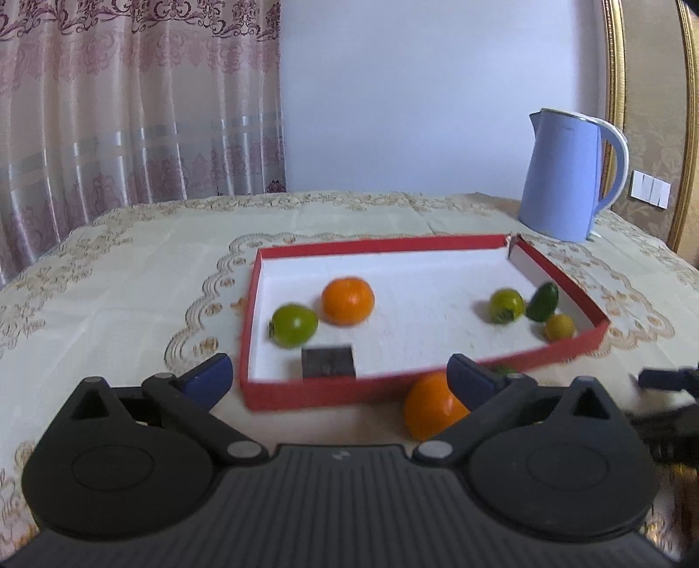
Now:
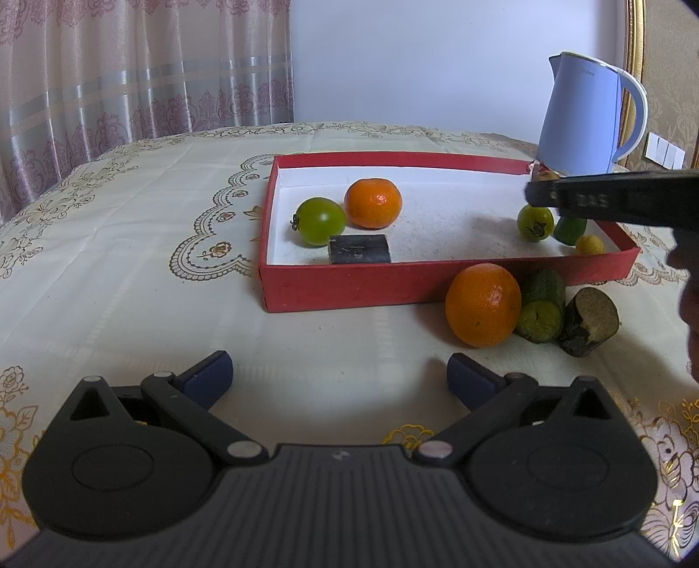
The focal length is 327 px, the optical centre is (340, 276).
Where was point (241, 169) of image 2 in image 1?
[229, 252]
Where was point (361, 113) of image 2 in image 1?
[350, 172]
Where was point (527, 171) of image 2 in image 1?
[505, 245]
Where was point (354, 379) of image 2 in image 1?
hidden
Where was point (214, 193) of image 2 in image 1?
[203, 280]
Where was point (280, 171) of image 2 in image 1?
[263, 262]
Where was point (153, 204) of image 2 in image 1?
[147, 289]
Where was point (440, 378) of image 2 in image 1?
hidden
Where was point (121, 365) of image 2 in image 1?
hidden
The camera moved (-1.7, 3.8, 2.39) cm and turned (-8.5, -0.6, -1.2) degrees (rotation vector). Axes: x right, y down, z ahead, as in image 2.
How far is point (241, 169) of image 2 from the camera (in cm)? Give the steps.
Same point in image 1: (229, 252)
Lens distortion: too large to triangulate
Depth by eye ≈ 37.6 cm
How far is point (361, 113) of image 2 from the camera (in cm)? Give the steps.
Same point in image 1: (350, 172)
Lens distortion: too large to triangulate
Depth by eye ≈ 112.4 cm
